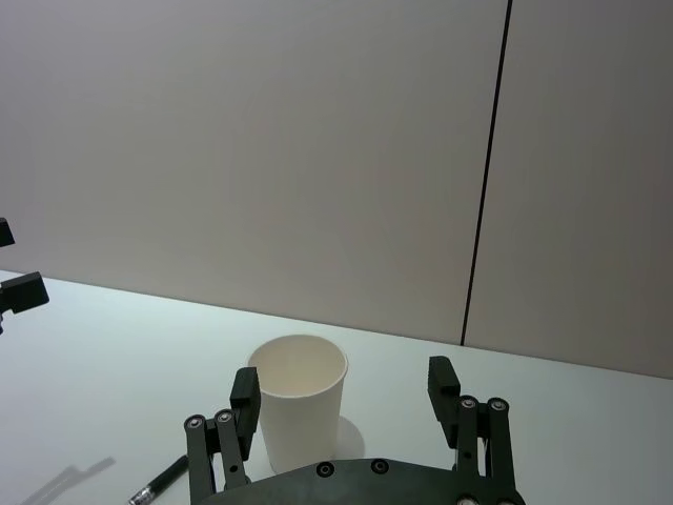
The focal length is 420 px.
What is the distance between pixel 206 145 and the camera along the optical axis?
0.547 metres

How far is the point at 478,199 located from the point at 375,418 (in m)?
0.269

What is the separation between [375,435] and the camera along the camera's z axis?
1.396ft

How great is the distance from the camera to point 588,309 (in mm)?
486

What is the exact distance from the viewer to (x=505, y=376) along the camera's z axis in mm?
498

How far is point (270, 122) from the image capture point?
20.00 inches

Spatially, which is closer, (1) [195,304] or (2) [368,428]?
(2) [368,428]

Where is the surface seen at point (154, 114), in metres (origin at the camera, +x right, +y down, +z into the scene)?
(-0.241, -0.186, 0.550)

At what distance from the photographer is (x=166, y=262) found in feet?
2.139

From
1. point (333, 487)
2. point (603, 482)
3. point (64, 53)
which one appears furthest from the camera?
point (64, 53)

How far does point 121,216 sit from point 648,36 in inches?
26.90

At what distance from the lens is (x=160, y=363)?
0.524m

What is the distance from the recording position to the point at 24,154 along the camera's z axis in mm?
649

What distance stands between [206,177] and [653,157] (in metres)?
0.516

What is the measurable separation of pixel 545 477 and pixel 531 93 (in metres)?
0.371

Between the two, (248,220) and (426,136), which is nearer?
(426,136)

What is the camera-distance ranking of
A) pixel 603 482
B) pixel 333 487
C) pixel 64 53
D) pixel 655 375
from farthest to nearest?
pixel 64 53, pixel 655 375, pixel 603 482, pixel 333 487

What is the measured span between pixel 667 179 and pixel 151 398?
0.595m

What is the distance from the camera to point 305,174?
523mm

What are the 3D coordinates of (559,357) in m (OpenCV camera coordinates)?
(0.286, 0.132, 0.521)

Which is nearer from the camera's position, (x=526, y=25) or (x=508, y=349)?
(x=526, y=25)

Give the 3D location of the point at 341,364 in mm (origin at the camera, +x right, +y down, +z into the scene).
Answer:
(6, 96, 355)

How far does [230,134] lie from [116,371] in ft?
1.086
